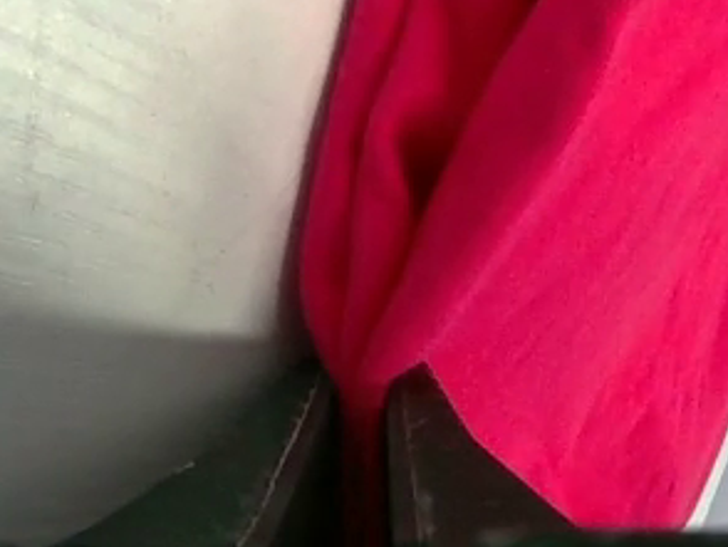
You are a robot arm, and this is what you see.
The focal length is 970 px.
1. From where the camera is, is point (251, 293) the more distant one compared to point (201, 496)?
Yep
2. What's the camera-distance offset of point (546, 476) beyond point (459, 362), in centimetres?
4.7 cm
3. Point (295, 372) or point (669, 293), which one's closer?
Point (295, 372)
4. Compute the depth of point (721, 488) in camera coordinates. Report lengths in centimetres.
73.1 cm
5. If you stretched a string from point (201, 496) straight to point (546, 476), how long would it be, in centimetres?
12.2 cm
